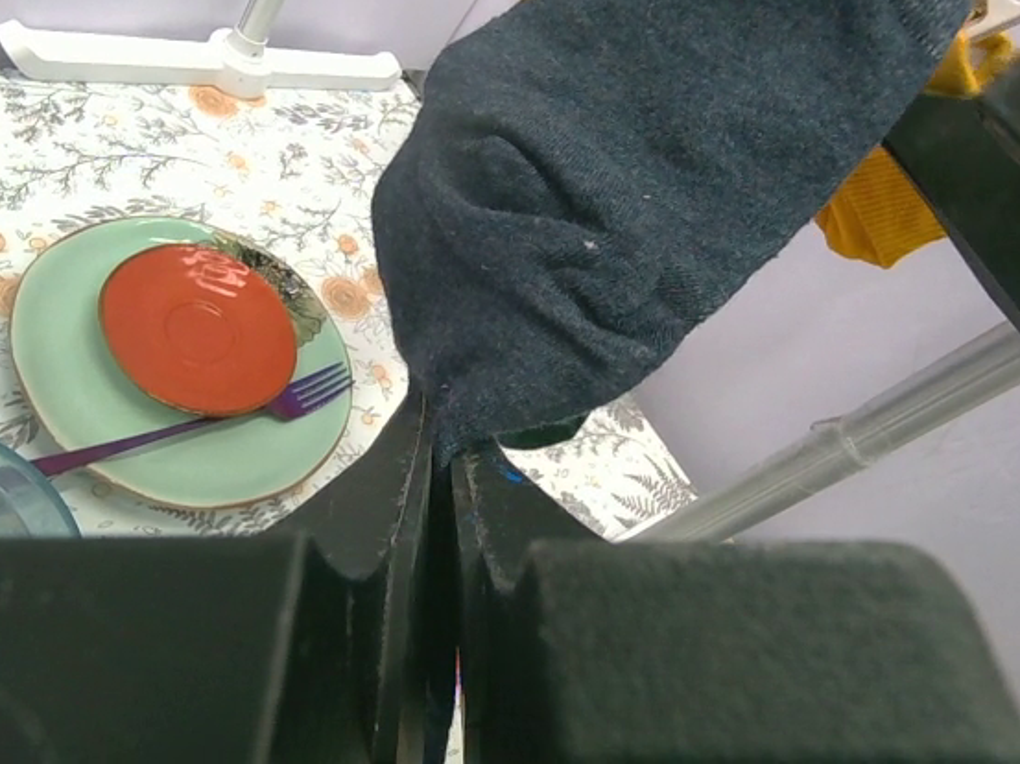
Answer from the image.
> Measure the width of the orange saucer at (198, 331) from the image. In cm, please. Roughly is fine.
I'd put it at 12cm.
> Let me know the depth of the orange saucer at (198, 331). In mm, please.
Roughly 435mm from the viewpoint.
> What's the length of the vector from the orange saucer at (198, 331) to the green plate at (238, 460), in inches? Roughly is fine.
Roughly 3in in a straight line.
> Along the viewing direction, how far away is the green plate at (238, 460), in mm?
About 408mm.
